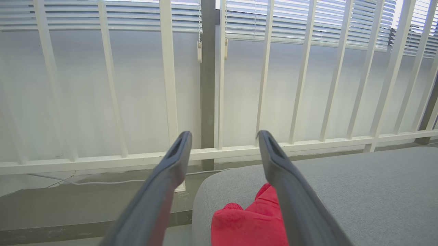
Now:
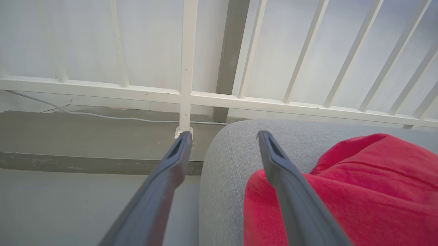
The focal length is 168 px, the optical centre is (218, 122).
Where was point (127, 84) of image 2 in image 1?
[127, 154]
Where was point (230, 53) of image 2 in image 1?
[207, 113]
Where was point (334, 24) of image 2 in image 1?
[283, 78]
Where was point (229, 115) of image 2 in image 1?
[216, 162]
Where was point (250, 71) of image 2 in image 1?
[222, 128]
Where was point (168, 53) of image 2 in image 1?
[158, 120]
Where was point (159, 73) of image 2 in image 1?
[151, 137]
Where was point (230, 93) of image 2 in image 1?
[213, 146]
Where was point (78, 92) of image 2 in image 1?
[86, 167]
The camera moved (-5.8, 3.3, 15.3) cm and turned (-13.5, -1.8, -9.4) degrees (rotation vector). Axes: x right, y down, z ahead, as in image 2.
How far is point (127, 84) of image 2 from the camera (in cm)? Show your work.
Same point in image 1: (127, 154)
Lens distortion: small
Corrected for the turn = (127, 154) rotated by (13.5, 1.8, 9.4) degrees = (134, 100)
Disparity in y = 100 - 84 = 16 px
Pixels from centre = 100 - 122 = -22 px
Depth = (focal length · move down - pixels from centre · move ahead) / disparity = (168 · 3.3 - (-22) · 15.3) / 16 = (554.4 - (-336.6)) / 16 = 891 / 16 = 55.7 cm
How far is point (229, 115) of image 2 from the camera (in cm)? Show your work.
Same point in image 1: (216, 162)
Lens distortion: small
Corrected for the turn = (216, 162) rotated by (13.5, 1.8, 9.4) degrees = (218, 121)
Disparity in x = 218 - 229 = -11 px
Pixels from centre = 218 - 218 = 0 px
Depth = (focal length · move right - pixels from centre · move ahead) / disparity = (168 · (-5.8) - 0 · 15.3) / (-11) = (-974.4 - 0) / (-11) = -974.4 / (-11) = 88.6 cm
